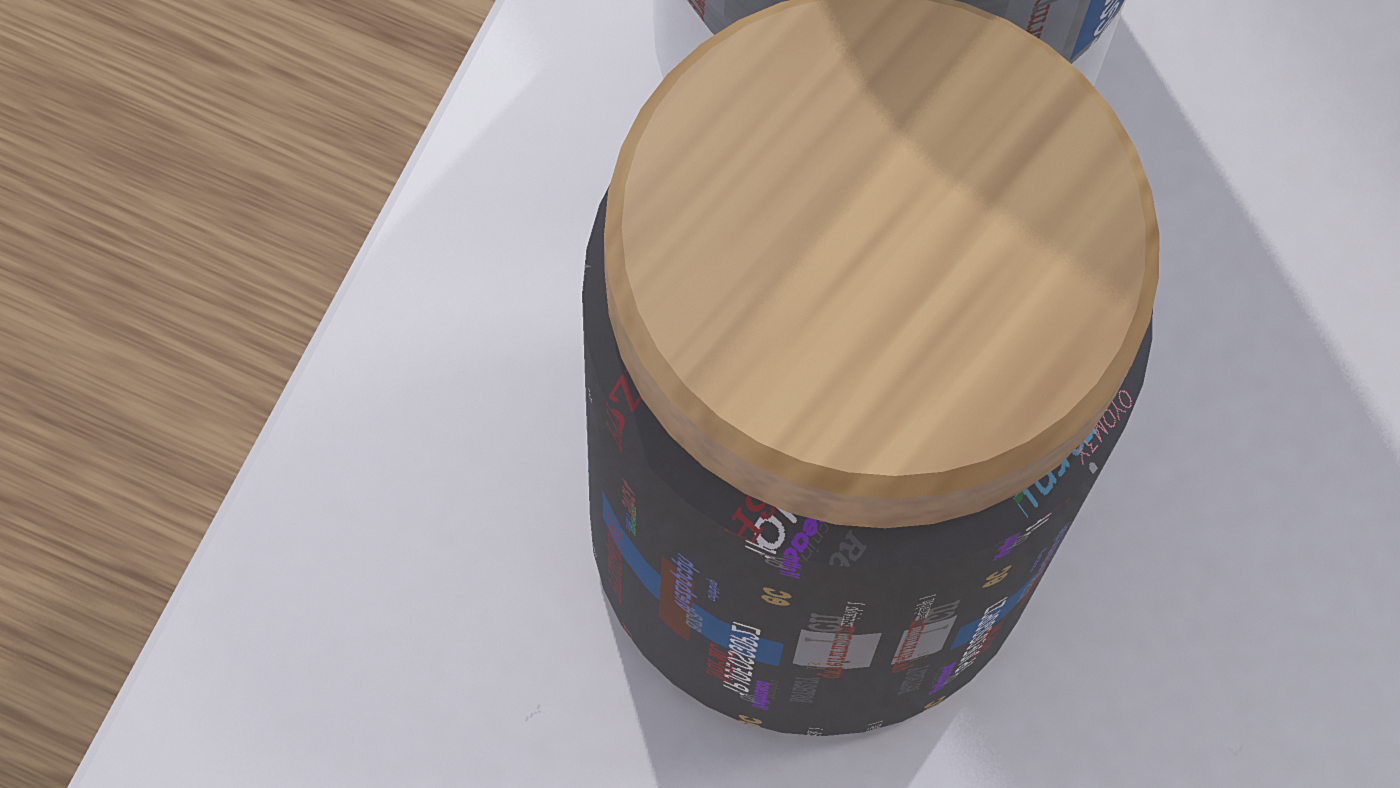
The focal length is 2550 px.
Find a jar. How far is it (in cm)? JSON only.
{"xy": [856, 352], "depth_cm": 28.8}
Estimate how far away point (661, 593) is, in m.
0.35
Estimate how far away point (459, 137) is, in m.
0.42
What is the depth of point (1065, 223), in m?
0.29
